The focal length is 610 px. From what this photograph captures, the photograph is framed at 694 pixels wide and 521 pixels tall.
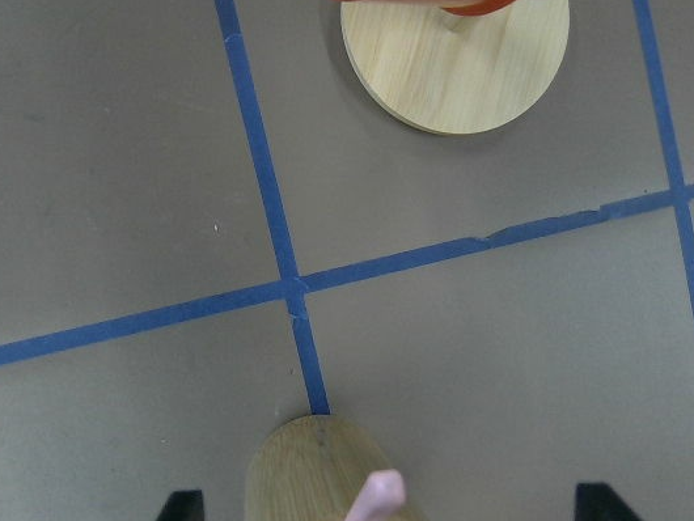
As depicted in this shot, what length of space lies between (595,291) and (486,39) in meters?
0.16

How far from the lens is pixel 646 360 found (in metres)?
0.36

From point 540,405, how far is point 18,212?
303 mm

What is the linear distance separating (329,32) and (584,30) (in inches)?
5.81

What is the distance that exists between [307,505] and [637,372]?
0.774 feet

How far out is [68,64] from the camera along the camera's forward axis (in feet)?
1.02

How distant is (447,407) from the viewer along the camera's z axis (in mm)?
346

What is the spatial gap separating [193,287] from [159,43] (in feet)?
0.42

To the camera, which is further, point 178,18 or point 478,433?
point 478,433

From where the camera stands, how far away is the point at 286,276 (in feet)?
1.08

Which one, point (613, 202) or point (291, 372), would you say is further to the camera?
point (613, 202)

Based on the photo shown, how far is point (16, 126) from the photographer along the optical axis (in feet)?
1.01

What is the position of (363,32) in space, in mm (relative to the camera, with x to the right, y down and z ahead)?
(9, -119, 322)

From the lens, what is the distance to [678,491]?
37.0 centimetres

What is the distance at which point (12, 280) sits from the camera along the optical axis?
0.31m

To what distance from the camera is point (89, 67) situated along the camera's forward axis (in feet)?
1.03

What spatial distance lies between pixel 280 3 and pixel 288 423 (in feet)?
0.74

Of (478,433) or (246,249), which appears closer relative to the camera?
(246,249)

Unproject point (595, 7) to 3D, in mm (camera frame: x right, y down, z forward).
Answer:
(142, -145, 355)

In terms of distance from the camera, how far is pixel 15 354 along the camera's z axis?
1.015 feet

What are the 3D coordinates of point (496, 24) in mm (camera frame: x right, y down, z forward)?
(81, -127, 333)
